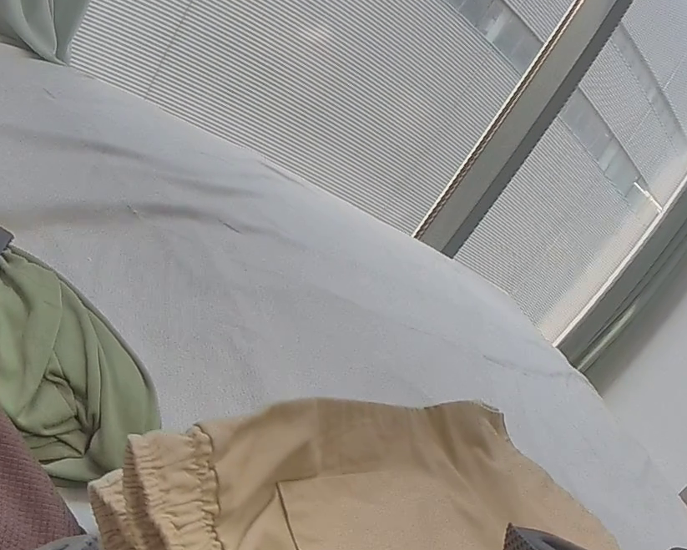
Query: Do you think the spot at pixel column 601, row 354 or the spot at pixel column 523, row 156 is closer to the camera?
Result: the spot at pixel column 523, row 156
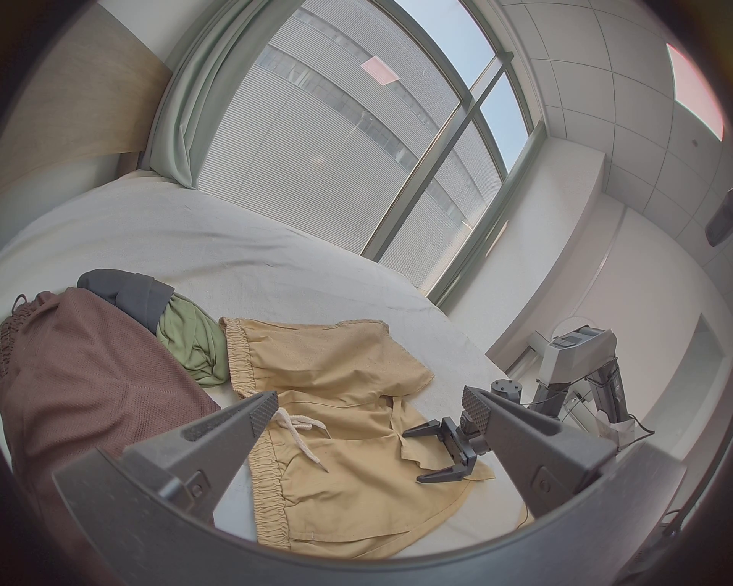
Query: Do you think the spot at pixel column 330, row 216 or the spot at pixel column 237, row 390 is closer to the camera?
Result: the spot at pixel column 237, row 390
